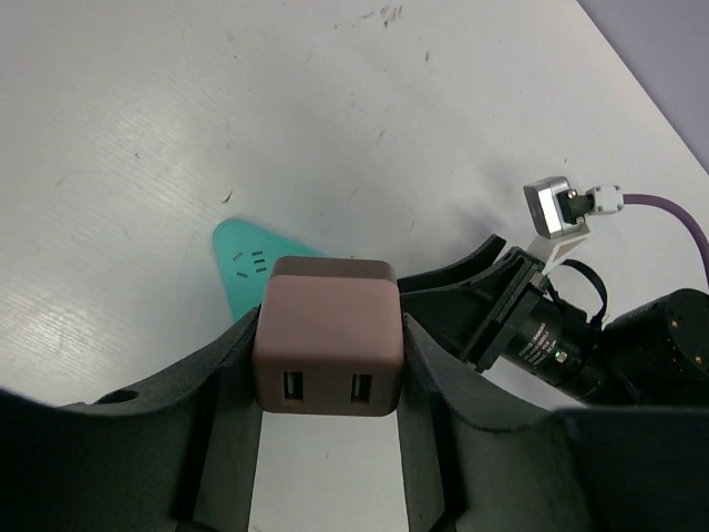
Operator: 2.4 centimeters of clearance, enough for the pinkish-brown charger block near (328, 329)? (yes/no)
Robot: No
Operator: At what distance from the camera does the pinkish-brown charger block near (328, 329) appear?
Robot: Roughly 11.5 centimeters
